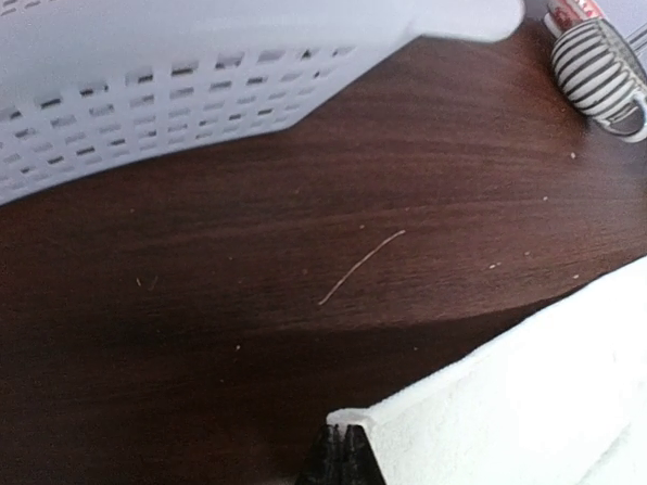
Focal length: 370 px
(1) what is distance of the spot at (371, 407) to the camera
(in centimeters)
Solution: 14.0 cm
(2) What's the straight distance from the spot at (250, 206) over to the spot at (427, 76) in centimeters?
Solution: 14.7 cm
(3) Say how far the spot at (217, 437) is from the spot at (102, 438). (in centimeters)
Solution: 4.4 cm
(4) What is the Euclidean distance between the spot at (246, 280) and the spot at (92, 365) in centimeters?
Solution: 6.9 cm
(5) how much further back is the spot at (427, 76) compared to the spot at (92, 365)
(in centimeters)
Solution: 10.1 cm
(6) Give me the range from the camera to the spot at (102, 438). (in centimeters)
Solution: 10.3 cm
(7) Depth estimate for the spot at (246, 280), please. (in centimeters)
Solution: 13.9 cm
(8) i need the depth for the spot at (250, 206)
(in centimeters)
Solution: 14.9 cm
